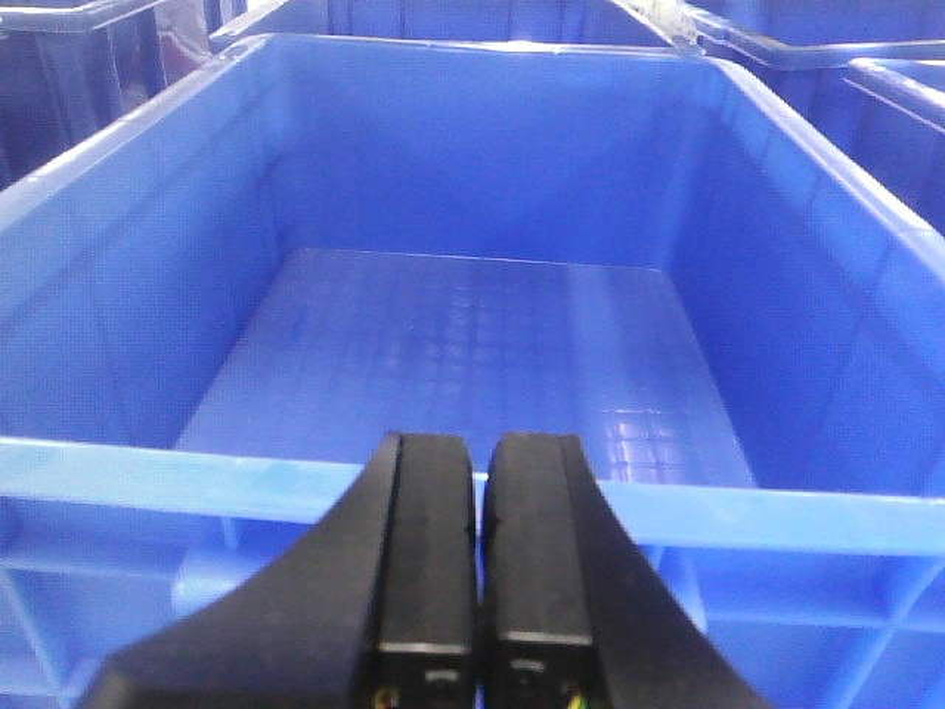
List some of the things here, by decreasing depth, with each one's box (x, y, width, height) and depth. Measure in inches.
1. blue plastic bin: [0, 0, 208, 179]; 23.2 in
2. blue plastic bin: [846, 59, 99, 171]; 18.6 in
3. blue plastic bin: [0, 35, 945, 674]; 16.3 in

